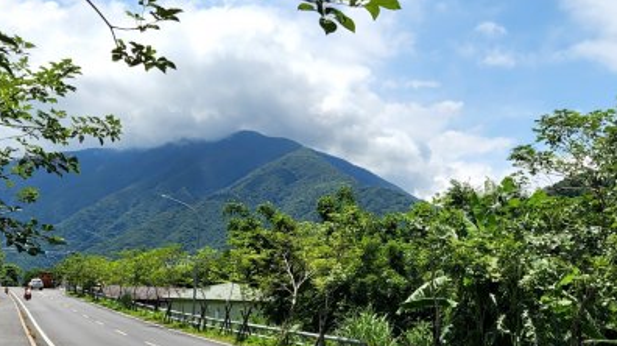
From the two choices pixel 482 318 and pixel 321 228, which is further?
pixel 321 228

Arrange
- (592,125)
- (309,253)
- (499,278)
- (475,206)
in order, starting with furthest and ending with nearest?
1. (309,253)
2. (475,206)
3. (499,278)
4. (592,125)

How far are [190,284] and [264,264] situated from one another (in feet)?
96.6

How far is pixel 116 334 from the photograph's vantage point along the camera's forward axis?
33.9 metres

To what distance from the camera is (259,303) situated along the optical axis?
39468 mm

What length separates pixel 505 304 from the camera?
17956mm

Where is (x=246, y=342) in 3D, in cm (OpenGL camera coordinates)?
(-292, -807, -3222)

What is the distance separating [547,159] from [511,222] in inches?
94.1

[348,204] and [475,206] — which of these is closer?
[475,206]

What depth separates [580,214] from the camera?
541 inches

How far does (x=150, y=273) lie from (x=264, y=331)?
23.6 metres

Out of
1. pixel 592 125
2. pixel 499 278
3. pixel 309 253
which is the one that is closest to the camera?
pixel 592 125

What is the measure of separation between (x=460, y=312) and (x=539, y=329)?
7.42ft

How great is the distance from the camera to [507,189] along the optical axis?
19848mm

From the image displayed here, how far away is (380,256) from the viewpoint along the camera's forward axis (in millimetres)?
32647

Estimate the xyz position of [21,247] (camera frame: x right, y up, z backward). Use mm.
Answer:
(-2454, -638, -5931)

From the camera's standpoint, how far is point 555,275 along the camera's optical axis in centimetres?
1418

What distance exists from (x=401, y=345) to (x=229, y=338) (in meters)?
14.0

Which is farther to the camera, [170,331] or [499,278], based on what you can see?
[170,331]

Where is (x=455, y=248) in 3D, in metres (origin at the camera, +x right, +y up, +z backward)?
(3.62, -1.86, -16.41)

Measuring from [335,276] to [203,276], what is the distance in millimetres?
26327

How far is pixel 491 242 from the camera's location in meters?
15.9

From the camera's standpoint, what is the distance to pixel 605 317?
1628 centimetres
